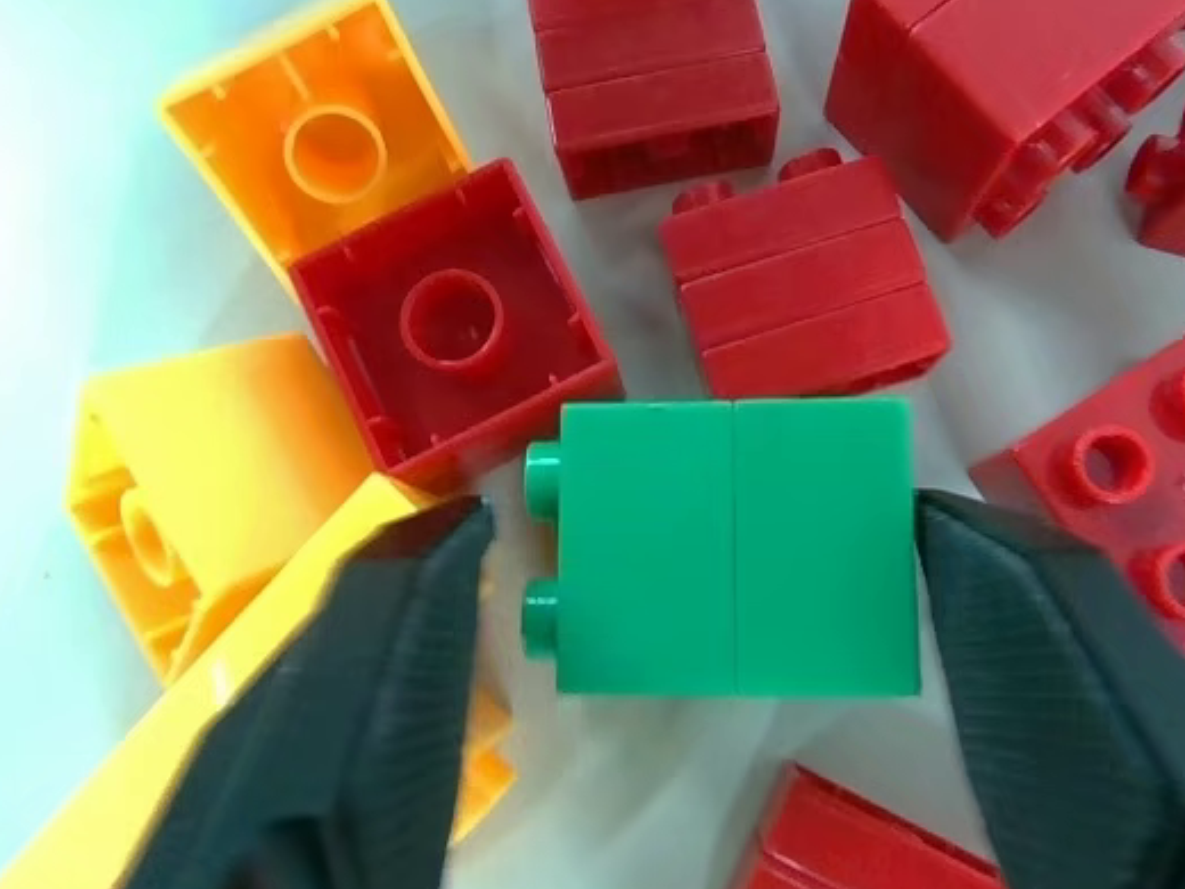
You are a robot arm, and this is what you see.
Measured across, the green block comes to 3.9 centimeters.
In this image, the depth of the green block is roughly 9.7 centimeters.
